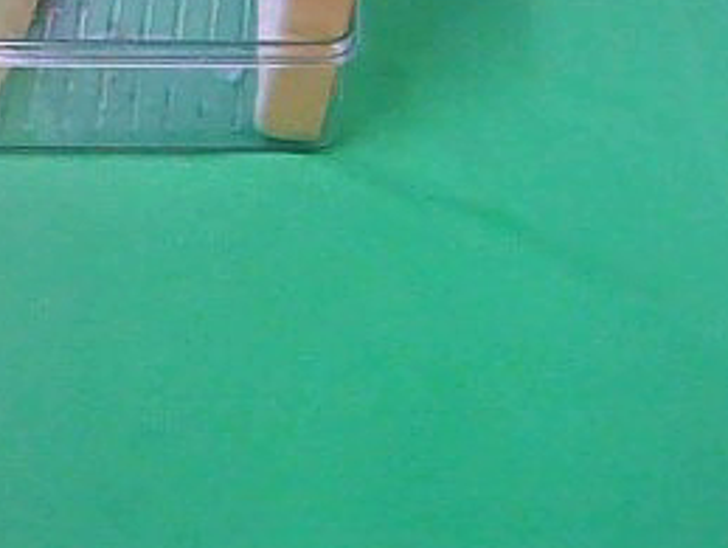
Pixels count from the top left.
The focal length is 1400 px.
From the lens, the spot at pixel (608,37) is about 18.3 inches away.
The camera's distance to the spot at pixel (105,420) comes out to 14.8 inches.
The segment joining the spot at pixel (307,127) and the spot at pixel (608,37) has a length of 4.3 inches.
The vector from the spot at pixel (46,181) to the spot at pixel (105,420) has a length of 3.5 inches.
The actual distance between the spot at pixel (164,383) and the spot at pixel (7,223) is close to 3.0 inches.
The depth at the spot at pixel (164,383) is 15.1 inches.
